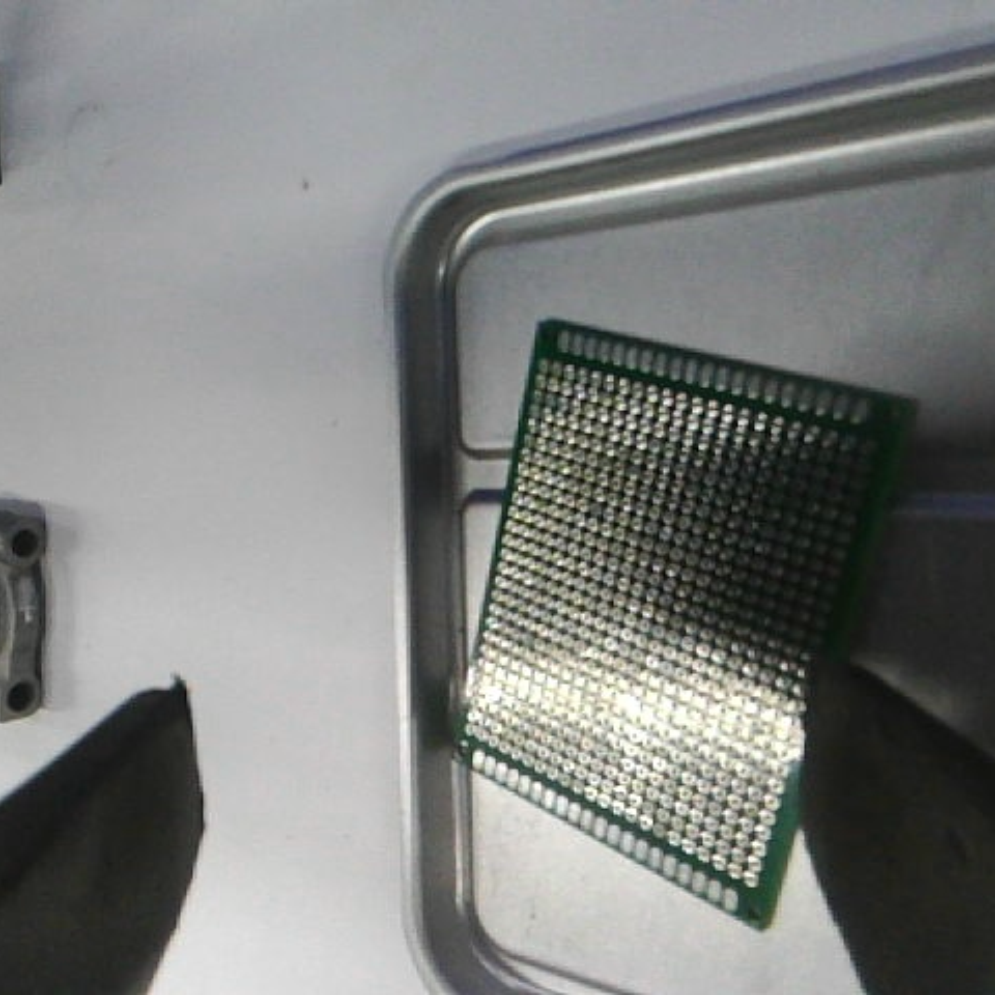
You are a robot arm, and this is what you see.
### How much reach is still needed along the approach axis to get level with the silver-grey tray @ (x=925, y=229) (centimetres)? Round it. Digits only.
4

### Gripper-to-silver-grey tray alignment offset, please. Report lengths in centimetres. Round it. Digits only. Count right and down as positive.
(5, -5)

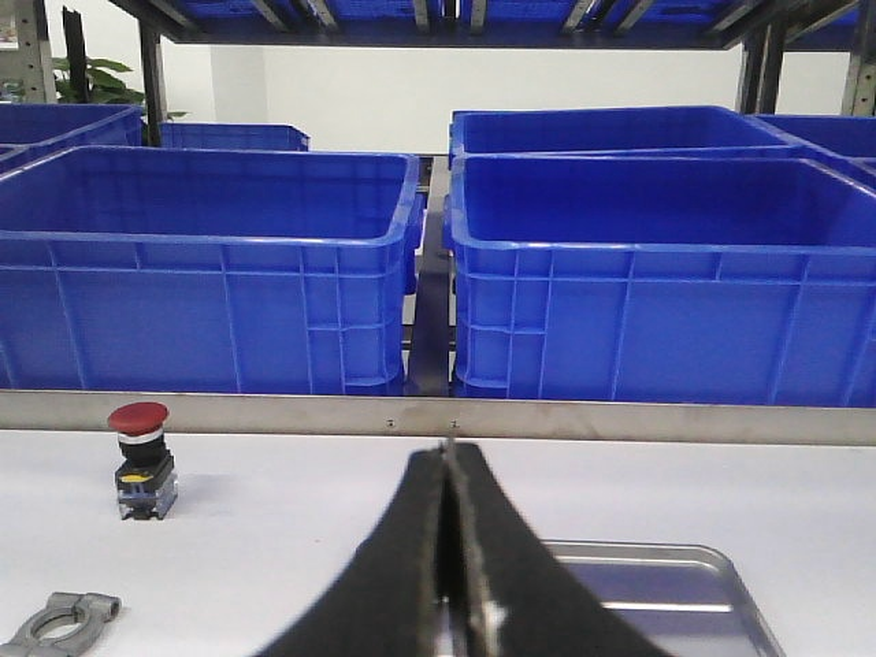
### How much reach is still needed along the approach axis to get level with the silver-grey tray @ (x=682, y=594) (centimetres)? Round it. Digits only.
22

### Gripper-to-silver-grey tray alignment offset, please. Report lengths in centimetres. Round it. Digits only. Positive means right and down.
(14, 23)

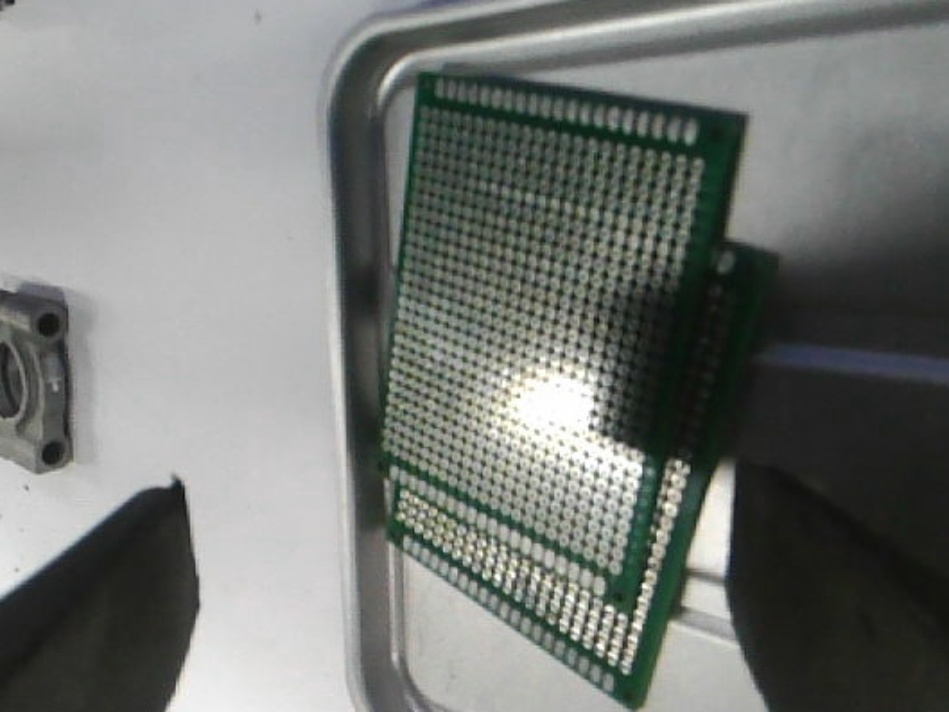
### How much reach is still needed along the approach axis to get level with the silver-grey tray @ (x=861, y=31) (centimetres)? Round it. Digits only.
2

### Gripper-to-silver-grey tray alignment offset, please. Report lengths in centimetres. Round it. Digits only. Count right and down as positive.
(5, -6)

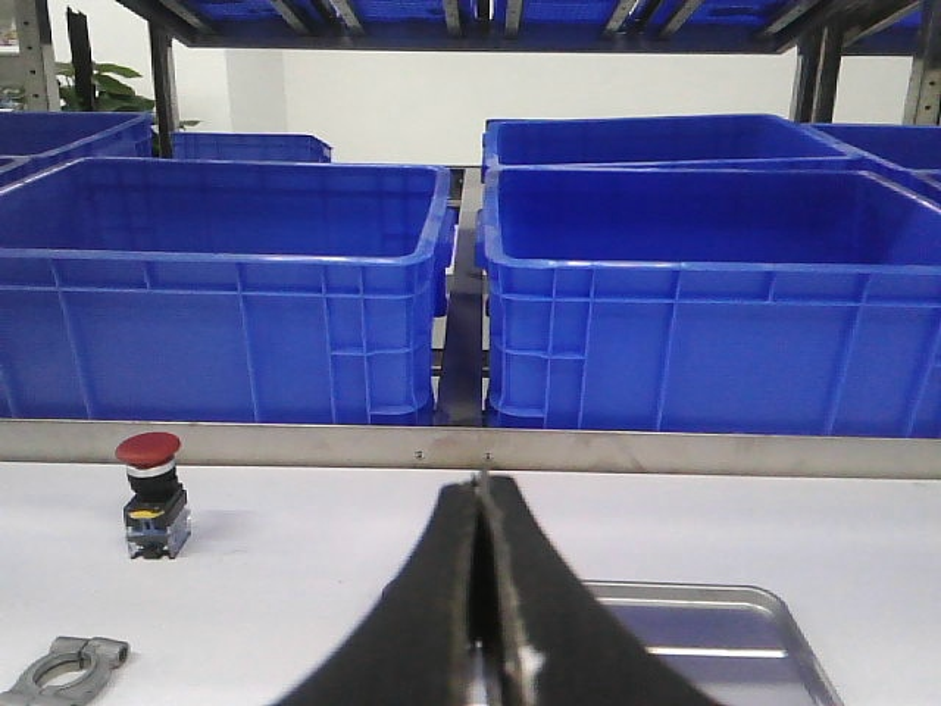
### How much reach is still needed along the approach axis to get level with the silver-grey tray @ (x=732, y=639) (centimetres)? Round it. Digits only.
22

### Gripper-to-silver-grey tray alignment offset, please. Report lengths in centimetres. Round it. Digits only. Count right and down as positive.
(14, 23)

